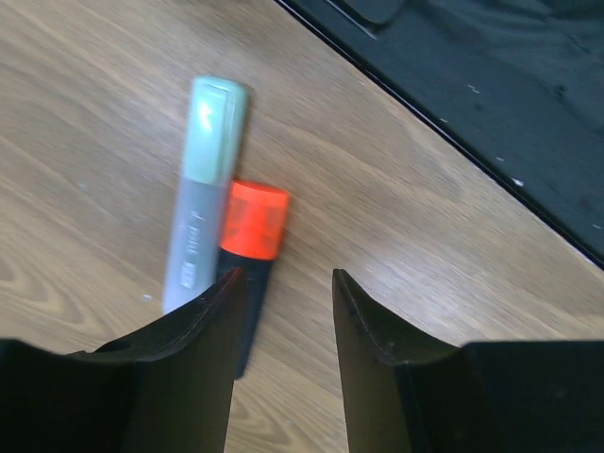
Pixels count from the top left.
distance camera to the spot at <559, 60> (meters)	0.163
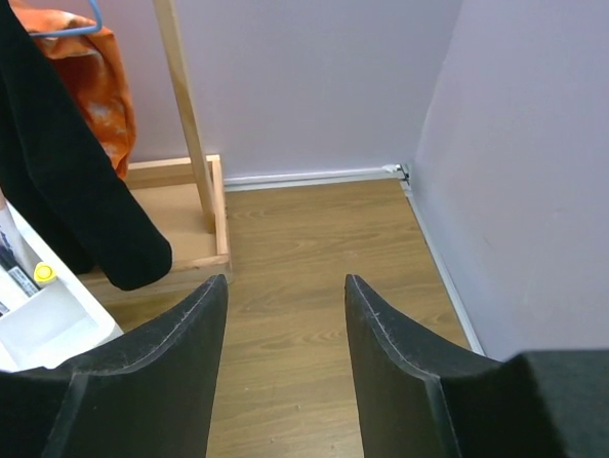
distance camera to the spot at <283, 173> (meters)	0.761
